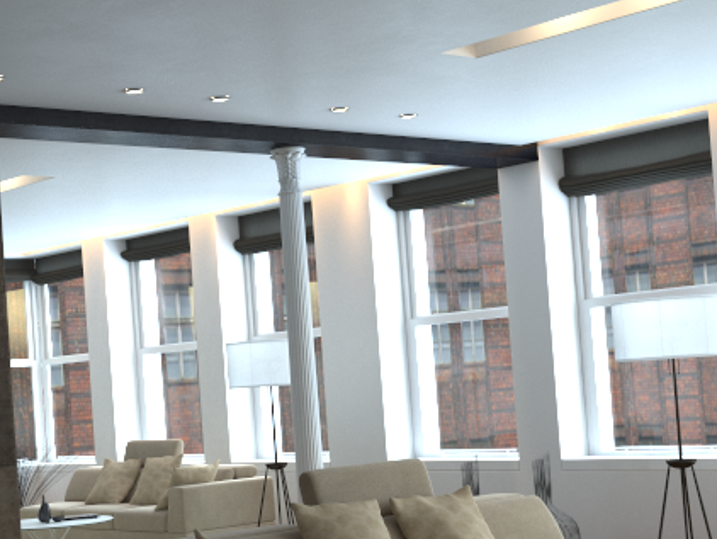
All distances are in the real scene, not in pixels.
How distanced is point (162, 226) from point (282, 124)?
5372 mm

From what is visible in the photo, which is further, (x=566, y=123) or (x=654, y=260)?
(x=654, y=260)

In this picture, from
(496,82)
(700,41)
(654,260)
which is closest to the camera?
(700,41)

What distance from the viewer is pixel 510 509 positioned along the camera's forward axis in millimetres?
7741

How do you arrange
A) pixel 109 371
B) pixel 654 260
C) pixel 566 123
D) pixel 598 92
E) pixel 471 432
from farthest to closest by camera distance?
pixel 109 371 → pixel 471 432 → pixel 654 260 → pixel 566 123 → pixel 598 92

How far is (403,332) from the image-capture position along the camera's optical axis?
12.8 metres

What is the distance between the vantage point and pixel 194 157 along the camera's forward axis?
417 inches

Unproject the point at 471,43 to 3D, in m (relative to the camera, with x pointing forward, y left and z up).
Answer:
(7.71, -0.56, 1.13)

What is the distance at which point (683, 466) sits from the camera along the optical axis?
30.9ft

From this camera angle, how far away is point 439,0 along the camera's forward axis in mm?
6791

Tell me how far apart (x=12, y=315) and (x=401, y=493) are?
1032 centimetres

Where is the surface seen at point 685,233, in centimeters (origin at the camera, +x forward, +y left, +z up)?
(1095, -230, 25)

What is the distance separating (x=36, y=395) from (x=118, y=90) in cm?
933

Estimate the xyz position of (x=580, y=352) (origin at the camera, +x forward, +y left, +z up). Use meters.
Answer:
(11.53, -1.66, -0.63)

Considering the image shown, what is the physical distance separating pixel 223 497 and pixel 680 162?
4557 millimetres

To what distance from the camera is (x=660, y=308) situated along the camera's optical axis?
9.22 metres

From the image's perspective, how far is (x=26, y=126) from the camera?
8352 mm

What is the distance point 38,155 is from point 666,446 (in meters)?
4.87

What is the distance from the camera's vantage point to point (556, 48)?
801cm

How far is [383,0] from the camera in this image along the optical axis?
6.70 m

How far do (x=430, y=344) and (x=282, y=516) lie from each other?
2.19 m

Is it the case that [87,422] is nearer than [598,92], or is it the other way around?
[598,92]

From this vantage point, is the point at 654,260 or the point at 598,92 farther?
the point at 654,260
